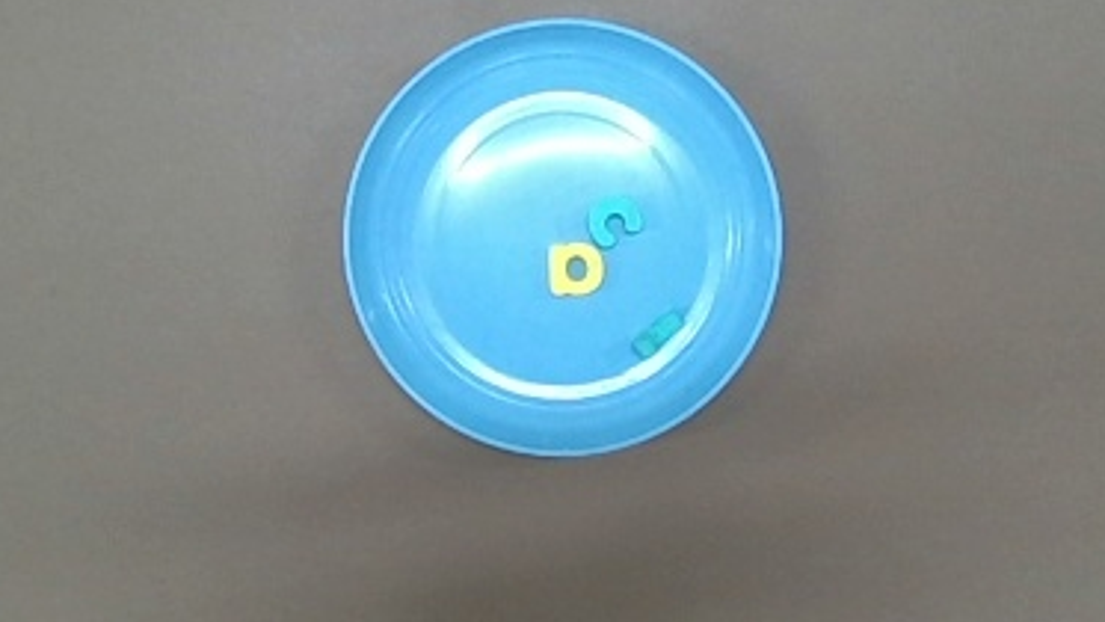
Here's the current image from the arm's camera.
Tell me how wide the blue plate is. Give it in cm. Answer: 19.8
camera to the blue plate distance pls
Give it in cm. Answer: 53.6
